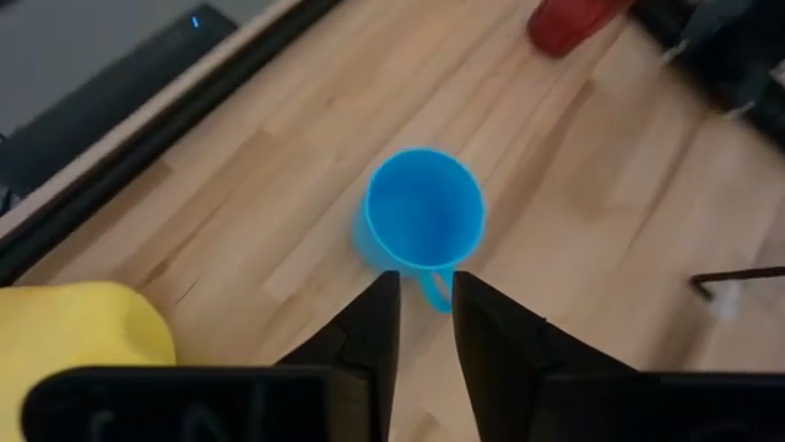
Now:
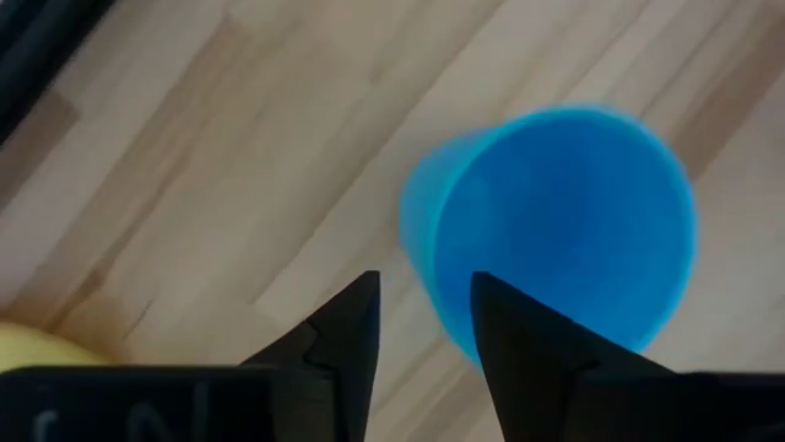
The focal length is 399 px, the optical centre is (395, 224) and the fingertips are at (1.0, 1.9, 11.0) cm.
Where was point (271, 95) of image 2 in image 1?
[280, 166]
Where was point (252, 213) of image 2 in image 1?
[264, 229]
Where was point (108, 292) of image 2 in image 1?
[169, 275]
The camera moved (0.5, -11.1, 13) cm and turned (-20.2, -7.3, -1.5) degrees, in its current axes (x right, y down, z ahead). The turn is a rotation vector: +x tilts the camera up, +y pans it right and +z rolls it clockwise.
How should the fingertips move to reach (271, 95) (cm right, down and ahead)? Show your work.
In image 1: (280, 166)
Lens distortion: small
Corrected for the turn = (280, 166) rotated by (20.2, 7.3, 1.5) degrees = (327, 9)
Parallax in y = 9 − 95 = -86 px
Pixels from centre = 9 − 224 = -215 px
Depth = (focal length × move down − pixels from centre × move ahead) ÷ parallax = (399 × (-11.1) − (-215) × 13) ÷ (-86) = (-4428.9 − (-2795)) ÷ (-86) = -1633.9 ÷ (-86) = 19.0 cm
Right of the camera = (x − centre x) × depth ÷ focal length = (271 − 395) × 19.0 ÷ 399 = -5.9 cm
Down from the camera = (y − centre y) × depth ÷ focal length = (95 − 224) × 19.0 ÷ 399 = -6.1 cm
Offset = (right, down, depth) − fingertips = (-5.9, -6.1, 19.0) − (1.0, 1.9, 11.0) = (-6.9, -8.0, 8.0) cm
If I closed now, would that point be between the fingertips? no
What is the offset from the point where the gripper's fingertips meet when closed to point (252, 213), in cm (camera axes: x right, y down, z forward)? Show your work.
In image 1: (264, 229)
Lens distortion: small
Corrected for the turn = (264, 229) rotated by (20.2, 7.3, 1.5) degrees = (314, 82)
Parallax in y = 82 − 213 = -131 px
Pixels from centre = 82 − 224 = -142 px
Depth = (focal length × move down − pixels from centre × move ahead) ÷ parallax = (399 × (-11.1) − (-142) × 13) ÷ (-131) = (-4428.9 − (-1846)) ÷ (-131) = -2582.9 ÷ (-131) = 19.7 cm
Right of the camera = (x − centre x) × depth ÷ focal length = (252 − 395) × 19.7 ÷ 399 = -7.1 cm
Down from the camera = (y − centre y) × depth ÷ focal length = (213 − 224) × 19.7 ÷ 399 = -0.5 cm
Offset = (right, down, depth) − fingertips = (-7.1, -0.5, 19.7) − (1.0, 1.9, 11.0) = (-8.1, -2.4, 8.7) cm
If I closed now, would that point be between the fingertips? no
